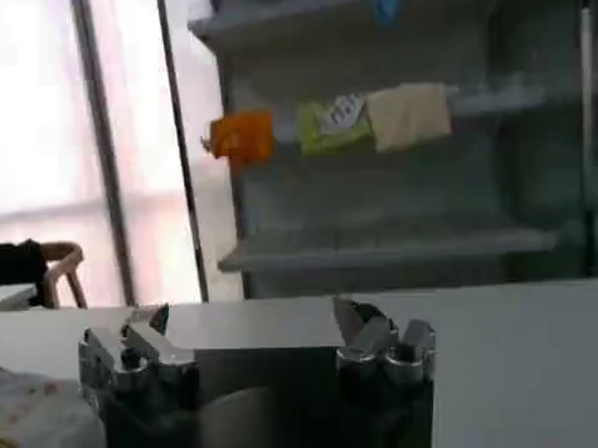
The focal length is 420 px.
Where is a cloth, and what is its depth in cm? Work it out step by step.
Pixel: (408, 110)
Edges: (371, 125), (447, 106)
Size in the image = √((447 − 371)² + (125 − 106)²) = 78 px
True size ≈ 19.2 cm
Distance = focal length × true size ÷ size in the image = 420 × 19.2 ÷ 78 = 103.4 cm
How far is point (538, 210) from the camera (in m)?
1.188
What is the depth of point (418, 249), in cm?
110.3
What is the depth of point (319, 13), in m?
1.156
